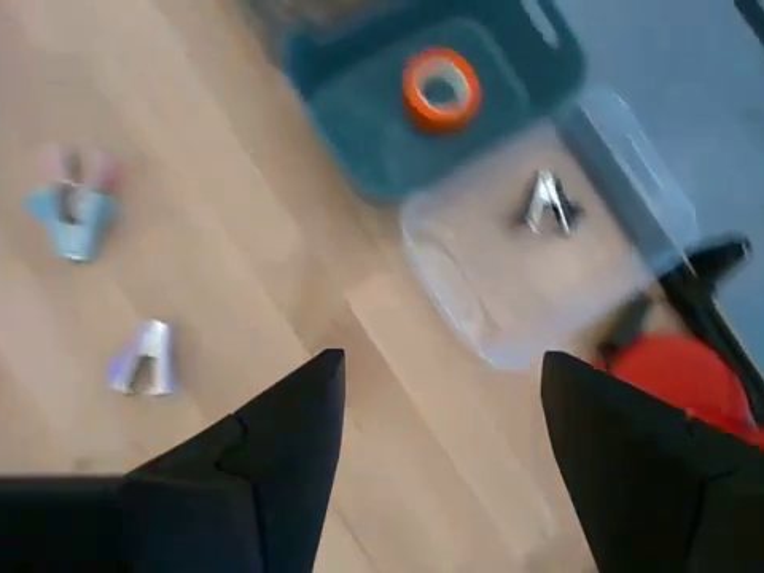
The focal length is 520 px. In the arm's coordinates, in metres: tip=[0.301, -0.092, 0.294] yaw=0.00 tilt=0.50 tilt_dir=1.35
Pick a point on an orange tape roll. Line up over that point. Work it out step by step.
Orange tape roll: pixel (436, 64)
Spot straight below the gripper: (367, 357)
Gap right in the picture: about 0.053 m
Gap up in the picture: about 0.238 m
Picture right, in the arm's axes = (cos(yaw), sin(yaw)) = (cos(0.00), sin(0.00)) = (1.000, 0.000)
Picture up, in the arm's axes = (-sin(yaw), cos(yaw)) = (0.000, 1.000)
Move = gap right * picture right + gap up * picture up = 0.053 * (1.000, 0.000) + 0.238 * (0.000, 1.000) = (0.053, 0.238) m
New position = tip + move = (0.301, -0.092) + (0.053, 0.238) = (0.354, 0.146) m
Length of the move = sqrt(0.053^2 + 0.238^2) = 0.244 m
Already lined up (within 0.02 m)? 0.244 >= 0.02, so no
